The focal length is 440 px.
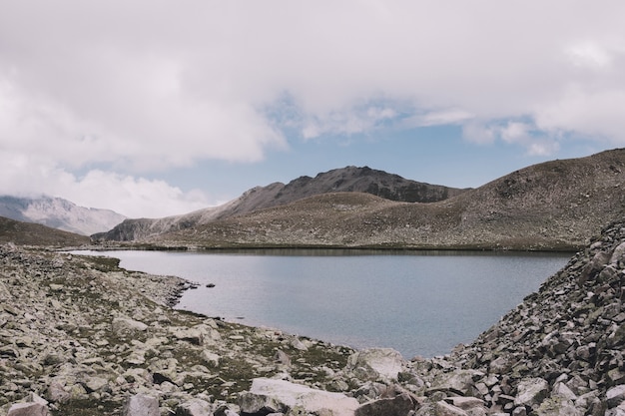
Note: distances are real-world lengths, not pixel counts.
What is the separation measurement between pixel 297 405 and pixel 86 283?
101 ft

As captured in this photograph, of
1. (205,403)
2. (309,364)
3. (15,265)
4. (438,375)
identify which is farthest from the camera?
(15,265)

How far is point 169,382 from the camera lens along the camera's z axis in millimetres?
17984

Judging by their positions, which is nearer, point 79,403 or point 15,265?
point 79,403

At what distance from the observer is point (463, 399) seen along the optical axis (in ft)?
44.3

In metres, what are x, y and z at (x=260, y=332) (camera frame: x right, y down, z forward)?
(-3.89, 9.26, 32.31)

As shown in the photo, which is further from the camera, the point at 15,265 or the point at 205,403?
the point at 15,265

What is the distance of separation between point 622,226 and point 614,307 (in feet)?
34.2

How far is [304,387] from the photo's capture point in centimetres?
1578

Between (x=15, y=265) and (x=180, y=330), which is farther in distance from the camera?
(x=15, y=265)

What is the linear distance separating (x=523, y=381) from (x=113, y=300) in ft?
102

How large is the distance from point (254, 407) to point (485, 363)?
11341 millimetres

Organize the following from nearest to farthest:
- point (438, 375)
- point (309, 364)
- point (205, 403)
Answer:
point (205, 403) → point (438, 375) → point (309, 364)

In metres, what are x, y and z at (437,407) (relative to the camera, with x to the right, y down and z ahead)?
(3.47, 5.54, 12.08)

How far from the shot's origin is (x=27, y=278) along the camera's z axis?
112 ft

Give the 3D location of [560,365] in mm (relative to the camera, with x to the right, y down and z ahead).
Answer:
(8337, 5301, 14641)

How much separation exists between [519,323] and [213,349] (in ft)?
54.4

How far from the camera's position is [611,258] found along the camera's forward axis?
65.6 feet

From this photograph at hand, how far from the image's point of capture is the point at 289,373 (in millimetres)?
21984

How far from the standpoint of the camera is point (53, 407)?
13961 mm

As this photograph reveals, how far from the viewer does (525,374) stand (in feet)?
51.2

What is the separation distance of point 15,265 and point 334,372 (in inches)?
1192

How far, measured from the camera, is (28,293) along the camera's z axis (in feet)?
96.8
